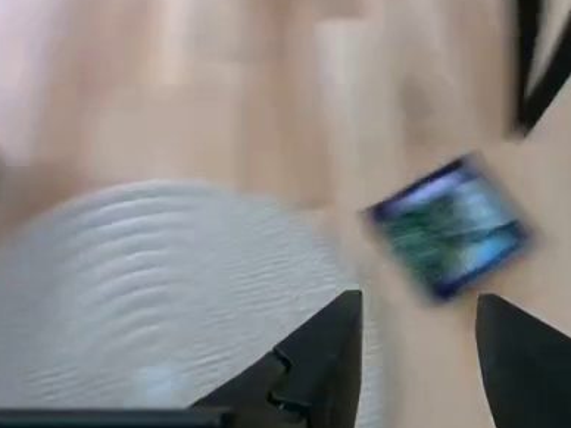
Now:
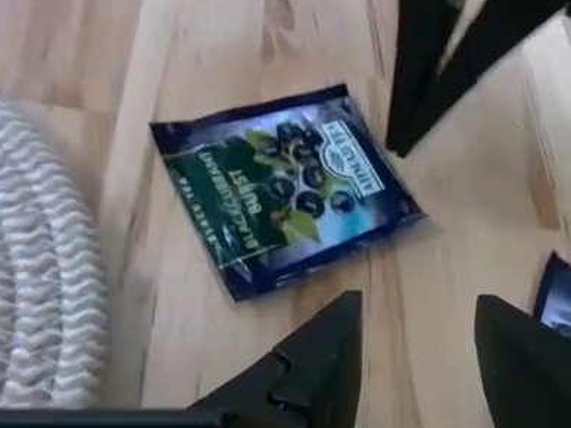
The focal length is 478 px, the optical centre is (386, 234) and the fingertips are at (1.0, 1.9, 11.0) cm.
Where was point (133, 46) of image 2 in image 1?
[332, 160]
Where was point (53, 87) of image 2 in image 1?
[302, 200]
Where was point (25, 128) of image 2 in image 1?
[301, 231]
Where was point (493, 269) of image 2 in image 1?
out of view
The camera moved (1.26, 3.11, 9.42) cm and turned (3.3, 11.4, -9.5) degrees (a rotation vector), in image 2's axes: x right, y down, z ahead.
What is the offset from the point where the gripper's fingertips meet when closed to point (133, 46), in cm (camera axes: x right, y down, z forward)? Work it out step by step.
Same point in image 1: (332, 160)
Lens distortion: small
Without the rotation = (332, 160) rotated by (-3.3, -11.4, 9.5) degrees = (245, 169)
Shift in y = 169 - 46 = 123 px
Pixels from centre = 169 - 234 = -65 px
Depth = (focal length · move down - pixels from centre · move ahead) / shift = (478 · 3.11 - (-65) · 9.42) / 123 = (1486.58 - (-612.3)) / 123 = 2098.88 / 123 = 17.1 cm
Right of the camera ≈ -9.2 cm
Down from the camera ≈ -6.8 cm
From the fingertips = (right, down, depth) - fingertips = (-9.2, -6.8, 17.1) - (1.0, 1.9, 11.0) = (-10.2, -8.7, 6.1) cm
If I closed now, would that point be between the fingertips? no
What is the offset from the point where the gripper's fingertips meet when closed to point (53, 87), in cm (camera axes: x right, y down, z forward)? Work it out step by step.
Same point in image 1: (302, 200)
Lens distortion: small
Without the rotation = (302, 200) rotated by (-3.3, -11.4, 9.5) degrees = (205, 204)
Shift in x = 205 - 53 = 152 px
Pixels from centre = 205 - 386 = -181 px
Depth = (focal length · move right - pixels from centre · move ahead) / shift = (478 · 1.26 - (-181) · 9.42) / 152 = (602.28 - (-1705.02)) / 152 = 2307.3 / 152 = 15.2 cm
Right of the camera = (x - centre x) · depth / focal length = (53 - 386) · 15.2 / 478 = -10.6 cm
Down from the camera = (y - centre y) · depth / focal length = (87 - 234) · 15.2 / 478 = -4.7 cm
From the fingertips = (right, down, depth) - fingertips = (-10.6, -4.7, 15.2) - (1.0, 1.9, 11.0) = (-11.6, -6.6, 4.2) cm
If I closed now, would that point be between the fingertips? no
